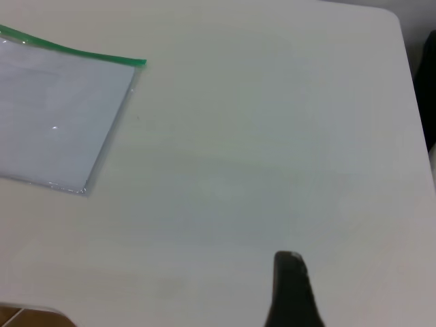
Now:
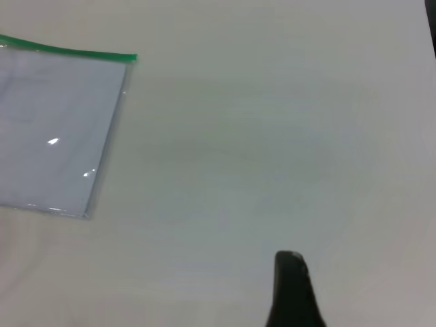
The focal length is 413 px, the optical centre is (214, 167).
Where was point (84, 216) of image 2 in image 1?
[82, 191]
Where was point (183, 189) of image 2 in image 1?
[179, 177]
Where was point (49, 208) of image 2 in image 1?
[49, 182]
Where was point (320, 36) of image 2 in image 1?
[311, 61]
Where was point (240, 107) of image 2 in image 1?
[236, 112]
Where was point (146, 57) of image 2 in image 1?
[154, 64]
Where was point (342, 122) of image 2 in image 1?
[329, 132]
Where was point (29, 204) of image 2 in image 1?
[30, 178]
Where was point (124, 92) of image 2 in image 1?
[131, 91]
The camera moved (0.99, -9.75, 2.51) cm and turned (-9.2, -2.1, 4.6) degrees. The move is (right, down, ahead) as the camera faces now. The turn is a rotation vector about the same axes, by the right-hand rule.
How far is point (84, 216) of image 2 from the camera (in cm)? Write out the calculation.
Same point in image 1: (82, 191)
Lens distortion: small
With the camera's turn undone = (82, 191) rotated by (9.2, 2.1, -4.6) degrees = (98, 135)
Parallax in y = 135 - 216 = -81 px
Pixels from centre = 135 - 167 = -32 px
Depth = (focal length · move down - pixels from centre · move ahead) / parallax = (413 · (-9.75) - (-32) · 2.51) / (-81) = (-4026.75 - (-80.32)) / (-81) = -3946.43 / (-81) = 48.7 cm
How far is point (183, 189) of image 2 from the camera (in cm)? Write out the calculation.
Same point in image 1: (179, 177)
Lens distortion: small
With the camera's turn undone = (179, 177) rotated by (9.2, 2.1, -4.6) degrees = (192, 113)
Parallax in y = 113 - 189 = -76 px
Pixels from centre = 113 - 167 = -54 px
Depth = (focal length · move down - pixels from centre · move ahead) / parallax = (413 · (-9.75) - (-54) · 2.51) / (-76) = (-4026.75 - (-135.54)) / (-76) = -3891.21 / (-76) = 51.2 cm
